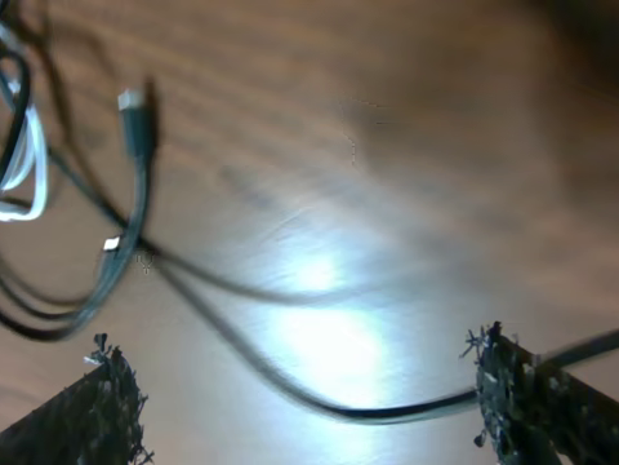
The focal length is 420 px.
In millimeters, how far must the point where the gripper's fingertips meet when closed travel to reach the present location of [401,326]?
90

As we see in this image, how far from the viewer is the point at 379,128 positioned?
156 mm

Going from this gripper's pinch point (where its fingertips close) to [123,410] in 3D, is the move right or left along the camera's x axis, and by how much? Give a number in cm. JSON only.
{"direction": "left", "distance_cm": 3.6}

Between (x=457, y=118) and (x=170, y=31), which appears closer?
(x=457, y=118)

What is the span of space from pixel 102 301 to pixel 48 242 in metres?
0.045

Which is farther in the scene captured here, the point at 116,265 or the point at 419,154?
the point at 116,265

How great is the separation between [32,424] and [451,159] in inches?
5.53

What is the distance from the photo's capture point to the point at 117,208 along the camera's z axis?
20.4 cm

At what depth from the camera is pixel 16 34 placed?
19.4 cm

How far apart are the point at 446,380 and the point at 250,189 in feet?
0.376

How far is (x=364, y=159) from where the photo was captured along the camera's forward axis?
16.1 cm

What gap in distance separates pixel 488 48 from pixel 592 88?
3.4 centimetres

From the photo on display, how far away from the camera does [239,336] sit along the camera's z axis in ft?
0.664

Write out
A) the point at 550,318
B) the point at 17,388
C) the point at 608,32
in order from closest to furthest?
the point at 608,32
the point at 550,318
the point at 17,388

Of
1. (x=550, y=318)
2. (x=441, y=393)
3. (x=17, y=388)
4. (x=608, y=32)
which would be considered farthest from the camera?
(x=17, y=388)

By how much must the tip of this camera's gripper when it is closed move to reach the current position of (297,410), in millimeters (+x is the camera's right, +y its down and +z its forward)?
(-3, 52, 109)

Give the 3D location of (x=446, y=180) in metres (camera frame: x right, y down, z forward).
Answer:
(0.050, -0.019, 0.154)

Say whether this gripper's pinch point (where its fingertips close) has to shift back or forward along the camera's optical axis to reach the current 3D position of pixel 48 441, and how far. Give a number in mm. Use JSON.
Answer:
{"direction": "back", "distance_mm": 31}

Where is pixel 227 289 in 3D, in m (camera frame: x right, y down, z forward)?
(-0.039, 0.027, 0.197)

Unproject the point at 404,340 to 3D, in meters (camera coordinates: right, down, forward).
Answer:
(0.040, 0.045, 0.176)

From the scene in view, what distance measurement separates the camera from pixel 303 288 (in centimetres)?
18.4

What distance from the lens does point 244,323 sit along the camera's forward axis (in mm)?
200

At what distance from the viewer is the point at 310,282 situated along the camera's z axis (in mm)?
182

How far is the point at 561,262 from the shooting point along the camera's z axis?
149 millimetres

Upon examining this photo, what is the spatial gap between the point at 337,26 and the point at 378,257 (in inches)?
3.48

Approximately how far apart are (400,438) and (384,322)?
0.058 meters

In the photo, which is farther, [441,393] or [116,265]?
[116,265]
